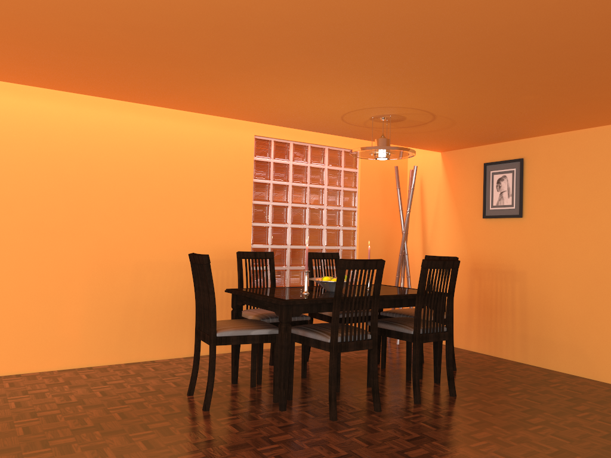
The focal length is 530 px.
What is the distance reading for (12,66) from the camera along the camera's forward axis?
8.64ft

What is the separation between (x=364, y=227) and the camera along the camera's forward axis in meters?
4.84

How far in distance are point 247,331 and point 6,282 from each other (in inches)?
64.1

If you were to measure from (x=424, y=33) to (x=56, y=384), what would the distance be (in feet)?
9.07

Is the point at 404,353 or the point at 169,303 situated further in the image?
the point at 404,353

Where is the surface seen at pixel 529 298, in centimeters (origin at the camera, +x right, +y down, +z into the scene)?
(169, 52, 399)

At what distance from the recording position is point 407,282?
471cm

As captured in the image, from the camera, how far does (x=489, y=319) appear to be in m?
4.28

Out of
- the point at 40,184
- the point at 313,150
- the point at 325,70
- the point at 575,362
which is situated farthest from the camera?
the point at 313,150

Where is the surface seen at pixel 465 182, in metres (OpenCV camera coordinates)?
(1.37, -0.40, 4.54)

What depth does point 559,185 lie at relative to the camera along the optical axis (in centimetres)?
382

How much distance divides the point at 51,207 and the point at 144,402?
145 cm

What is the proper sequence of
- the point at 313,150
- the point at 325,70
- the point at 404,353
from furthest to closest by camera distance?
the point at 313,150 → the point at 404,353 → the point at 325,70

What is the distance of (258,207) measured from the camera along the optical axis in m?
4.26

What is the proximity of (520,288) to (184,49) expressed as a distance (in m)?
3.05

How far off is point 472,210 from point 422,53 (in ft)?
7.93

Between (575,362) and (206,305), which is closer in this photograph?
(206,305)

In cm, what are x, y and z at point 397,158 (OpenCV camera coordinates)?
(64, -49, 365)

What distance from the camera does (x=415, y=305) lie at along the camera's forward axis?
9.78 feet

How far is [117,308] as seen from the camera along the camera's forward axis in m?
3.64

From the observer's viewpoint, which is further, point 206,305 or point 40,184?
point 40,184

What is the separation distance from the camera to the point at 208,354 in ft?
13.1

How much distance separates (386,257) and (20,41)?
11.6 feet
